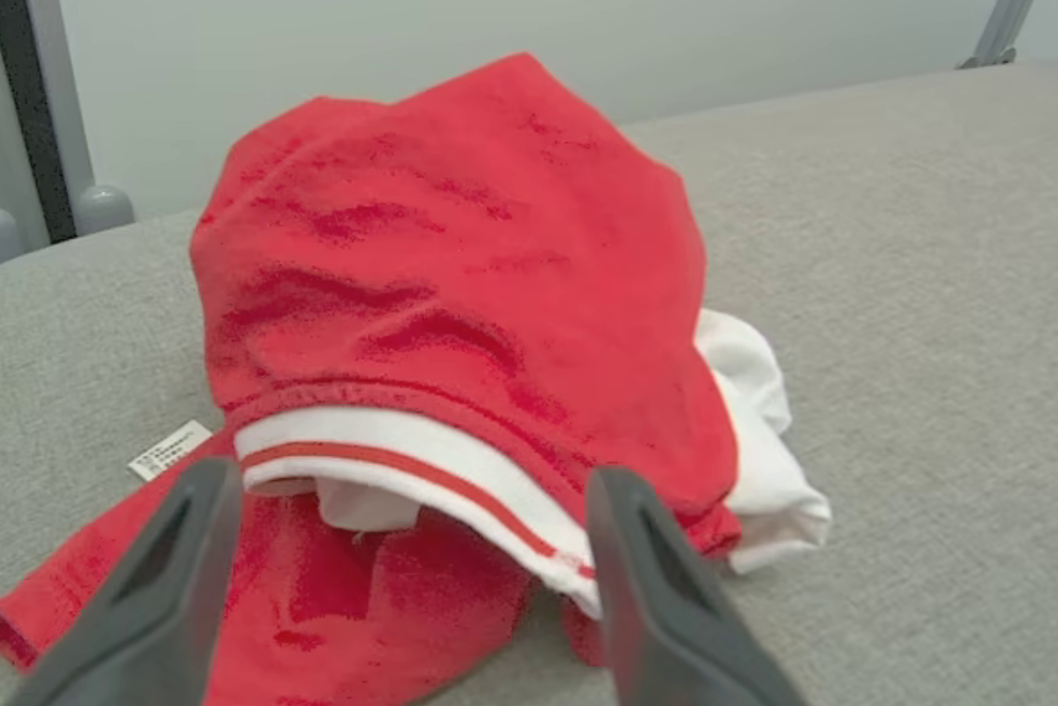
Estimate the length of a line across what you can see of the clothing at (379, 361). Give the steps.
Physical size ≈ 14.3 cm
Edges: (270, 123), (507, 638)
Size in the image = sqrt((507 - 270)^2 + (638 - 123)^2) = 567 px
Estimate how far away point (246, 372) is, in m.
0.212
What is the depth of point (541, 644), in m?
0.213
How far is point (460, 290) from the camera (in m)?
0.181
